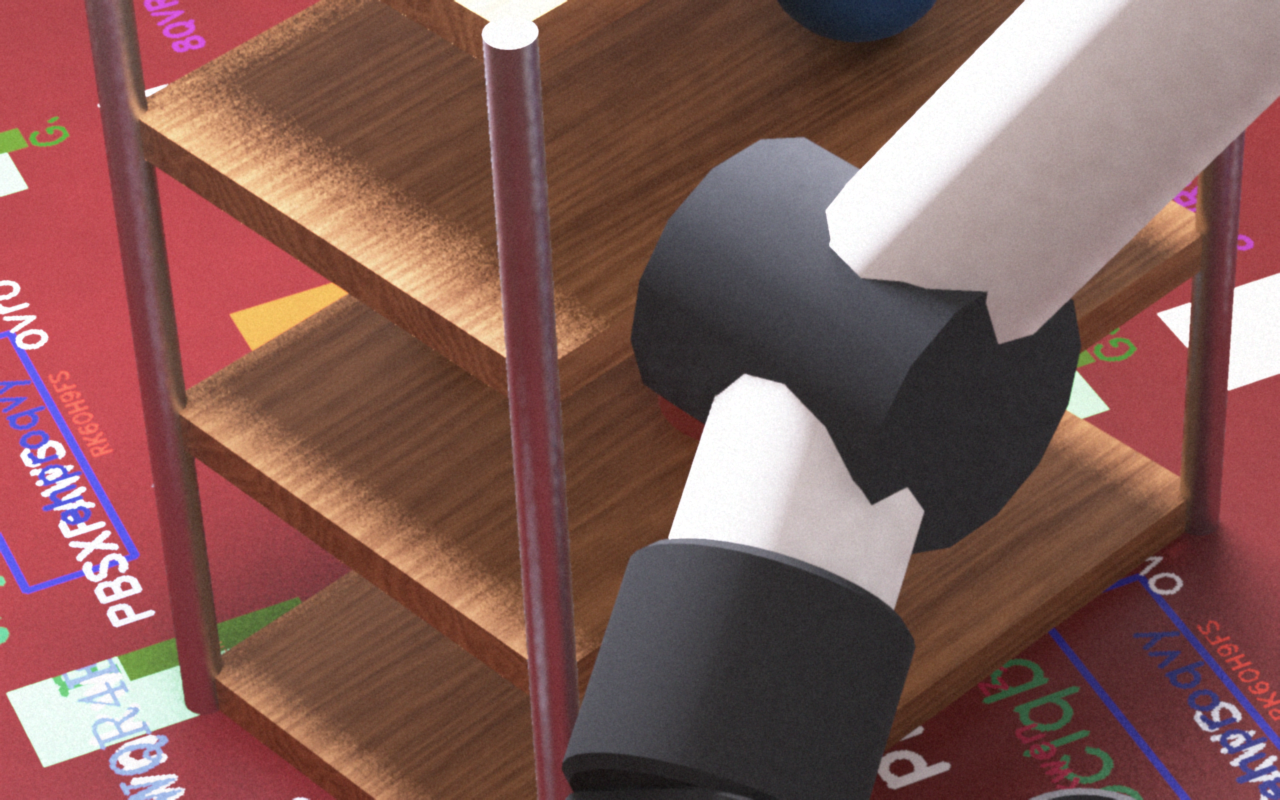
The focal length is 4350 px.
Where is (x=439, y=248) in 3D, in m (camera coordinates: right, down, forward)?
(-0.065, -0.049, 1.405)

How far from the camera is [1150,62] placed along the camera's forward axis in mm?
1016

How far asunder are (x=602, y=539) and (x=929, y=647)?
7.57 inches

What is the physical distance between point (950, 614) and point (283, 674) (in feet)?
0.829

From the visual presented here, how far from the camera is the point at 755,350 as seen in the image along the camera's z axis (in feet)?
3.517

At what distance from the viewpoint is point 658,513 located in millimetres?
1498

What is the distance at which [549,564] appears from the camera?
54.90 inches

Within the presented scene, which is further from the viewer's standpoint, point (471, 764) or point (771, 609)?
point (471, 764)

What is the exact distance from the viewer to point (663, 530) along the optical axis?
149.1 cm

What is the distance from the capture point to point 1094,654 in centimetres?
164.9

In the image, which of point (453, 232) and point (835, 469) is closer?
point (835, 469)

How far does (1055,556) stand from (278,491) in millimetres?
323

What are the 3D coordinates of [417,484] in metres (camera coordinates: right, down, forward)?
(-0.078, 0.029, 1.515)

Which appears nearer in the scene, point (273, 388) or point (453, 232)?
point (453, 232)

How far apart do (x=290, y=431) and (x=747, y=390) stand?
0.489 metres

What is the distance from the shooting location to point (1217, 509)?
1.694m

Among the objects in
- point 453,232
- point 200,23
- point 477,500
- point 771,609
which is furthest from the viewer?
point 200,23

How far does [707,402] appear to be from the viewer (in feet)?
3.589

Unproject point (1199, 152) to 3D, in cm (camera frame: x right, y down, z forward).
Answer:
(13.3, -5.9, 103.5)

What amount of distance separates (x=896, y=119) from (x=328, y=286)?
44.8cm

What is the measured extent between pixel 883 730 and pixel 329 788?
0.579 m

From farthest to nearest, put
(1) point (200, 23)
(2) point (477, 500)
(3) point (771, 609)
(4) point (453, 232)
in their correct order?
1. (1) point (200, 23)
2. (2) point (477, 500)
3. (4) point (453, 232)
4. (3) point (771, 609)

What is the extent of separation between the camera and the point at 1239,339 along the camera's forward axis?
1.790 m
